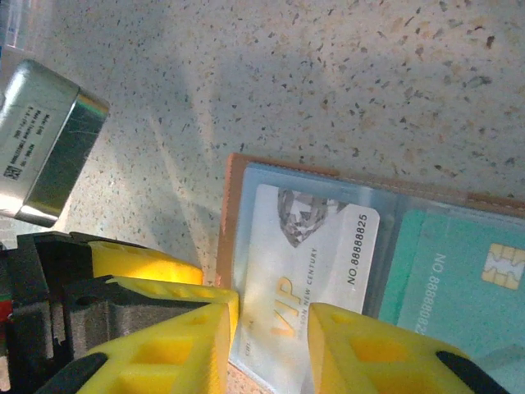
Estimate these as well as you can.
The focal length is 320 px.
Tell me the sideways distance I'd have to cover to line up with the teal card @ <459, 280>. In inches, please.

right: 2.2

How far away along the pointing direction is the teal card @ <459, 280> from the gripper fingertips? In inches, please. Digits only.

0.3

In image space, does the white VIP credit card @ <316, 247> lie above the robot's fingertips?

yes

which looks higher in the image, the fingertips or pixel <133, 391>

the fingertips

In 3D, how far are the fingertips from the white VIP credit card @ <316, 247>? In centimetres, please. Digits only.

4.1

